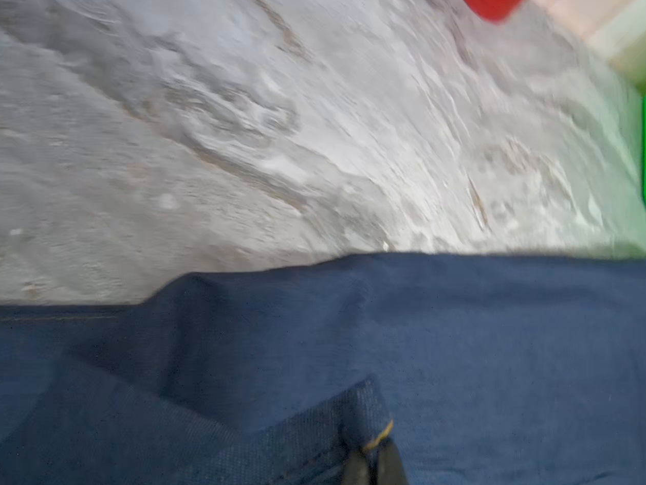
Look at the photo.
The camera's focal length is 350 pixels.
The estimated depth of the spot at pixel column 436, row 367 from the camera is 27 centimetres.
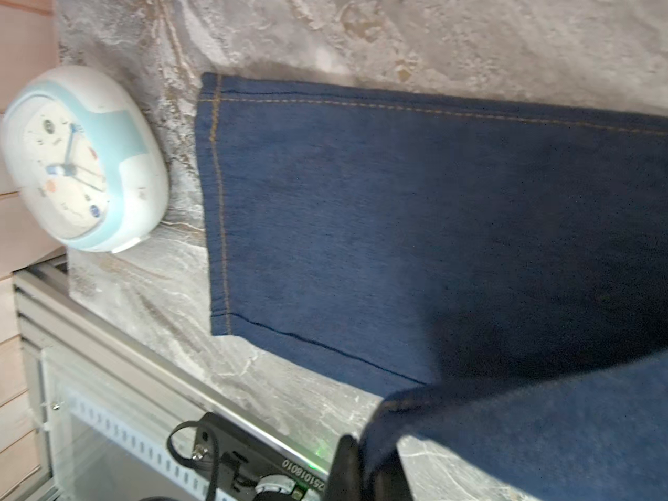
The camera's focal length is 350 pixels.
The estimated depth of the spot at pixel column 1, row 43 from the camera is 28 centimetres.
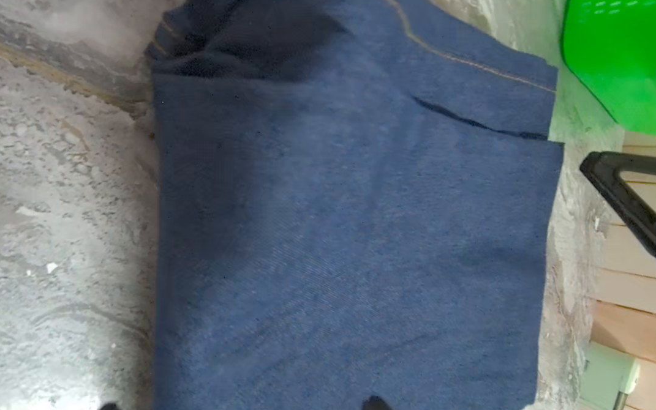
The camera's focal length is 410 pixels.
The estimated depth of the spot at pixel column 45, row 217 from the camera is 13 centimetres.
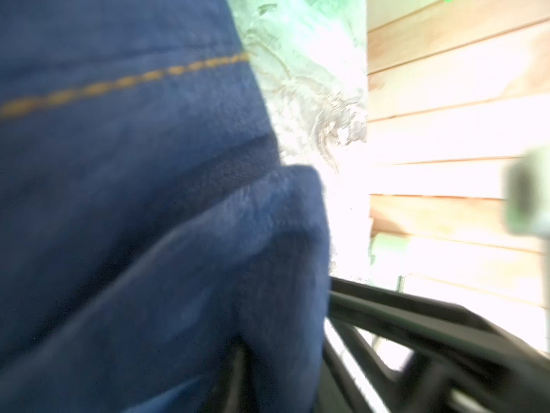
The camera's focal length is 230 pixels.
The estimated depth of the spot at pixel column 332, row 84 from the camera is 26 centimetres.
